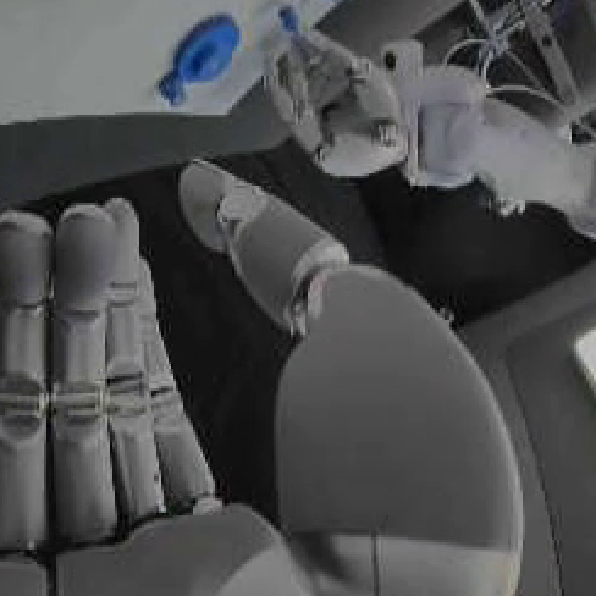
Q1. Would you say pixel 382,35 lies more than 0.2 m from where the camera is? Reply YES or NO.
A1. YES

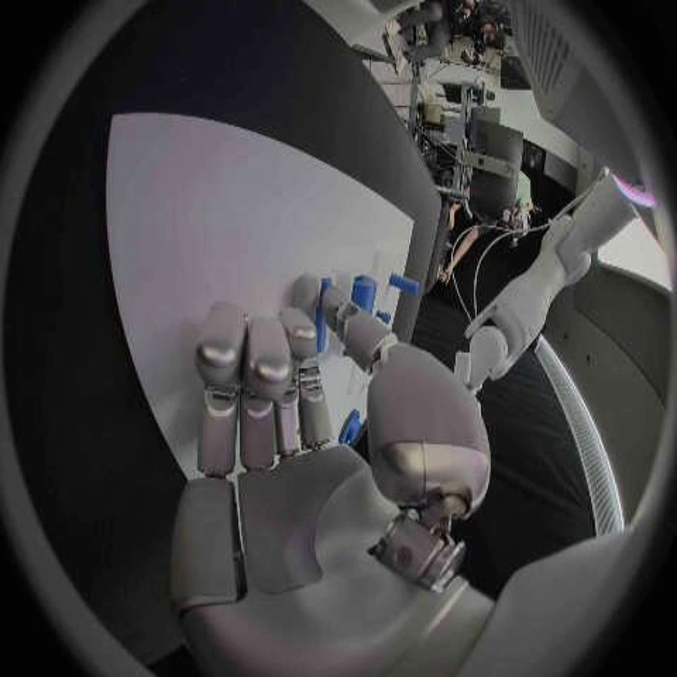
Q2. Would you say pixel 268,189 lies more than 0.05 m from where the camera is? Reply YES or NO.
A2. YES

